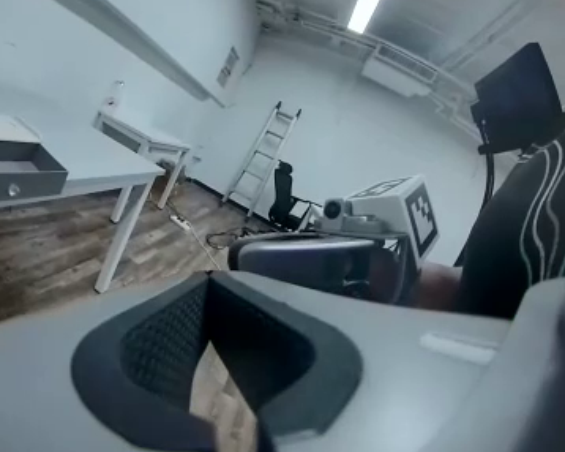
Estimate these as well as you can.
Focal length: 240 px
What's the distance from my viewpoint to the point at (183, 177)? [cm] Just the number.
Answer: 323.9
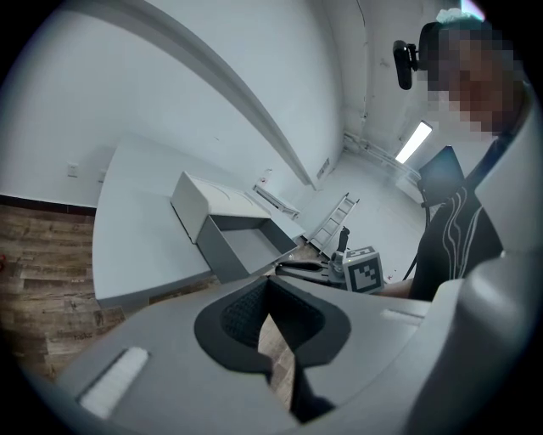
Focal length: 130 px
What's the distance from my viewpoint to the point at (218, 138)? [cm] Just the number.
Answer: 100.8
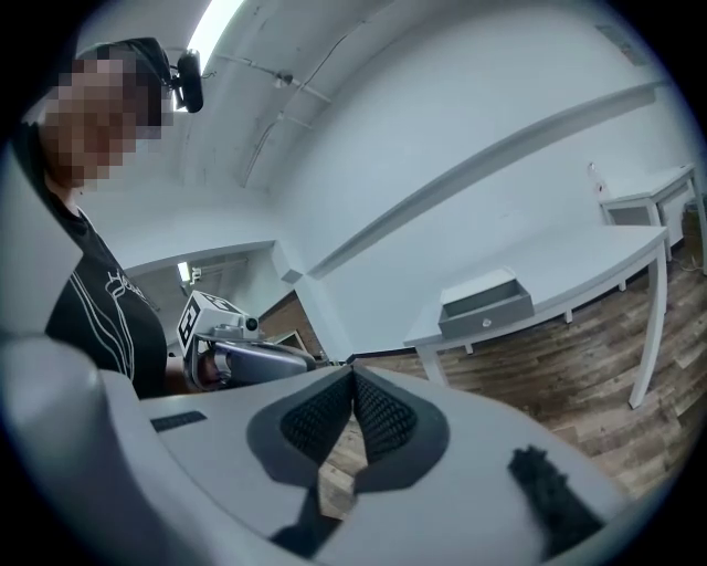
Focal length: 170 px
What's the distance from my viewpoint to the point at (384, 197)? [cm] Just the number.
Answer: 136.1
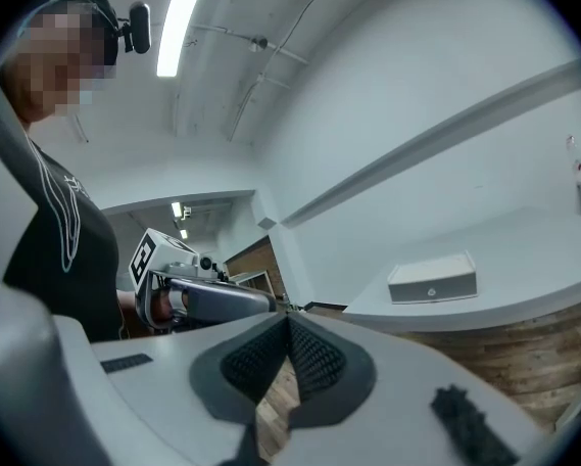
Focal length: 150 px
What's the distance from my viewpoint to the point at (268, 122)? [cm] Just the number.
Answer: 207.9
